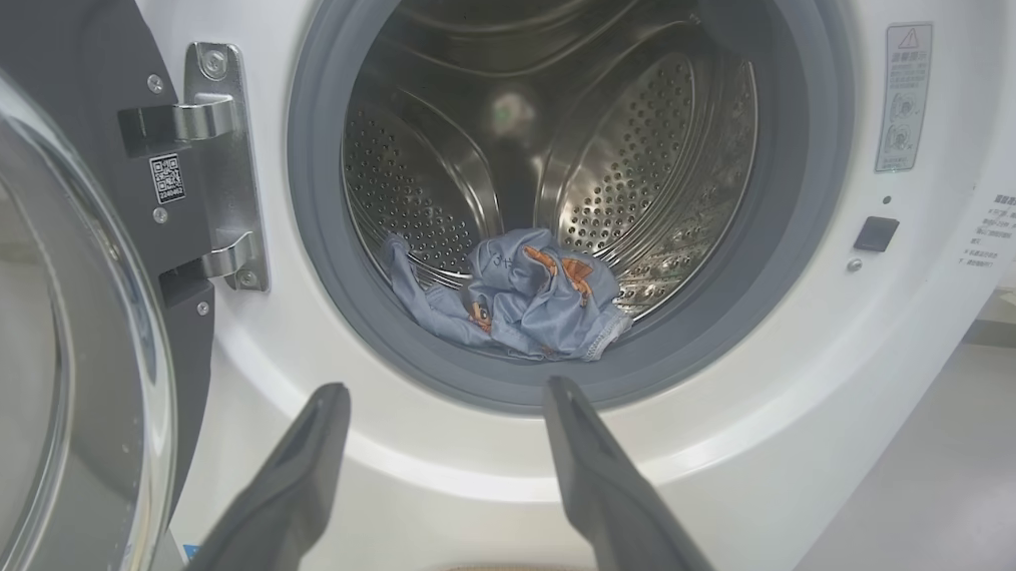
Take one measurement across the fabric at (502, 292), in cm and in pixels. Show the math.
Real span: about 19.5 cm
Edge pixels: (394, 291), (615, 295)
Apparent span = sqrt((615 - 394)^2 + (295 - 291)^2) = 221 px
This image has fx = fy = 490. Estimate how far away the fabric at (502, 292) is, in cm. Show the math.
Depth = focal length * real span / apparent span = 490 * 19.5 / 221 = 43.2 cm
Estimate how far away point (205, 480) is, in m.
0.39
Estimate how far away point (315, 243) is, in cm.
30.8
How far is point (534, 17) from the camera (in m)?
0.54
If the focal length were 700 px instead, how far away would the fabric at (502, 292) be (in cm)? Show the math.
Depth = focal length * real span / apparent span = 700 * 19.5 / 221 = 61.8 cm
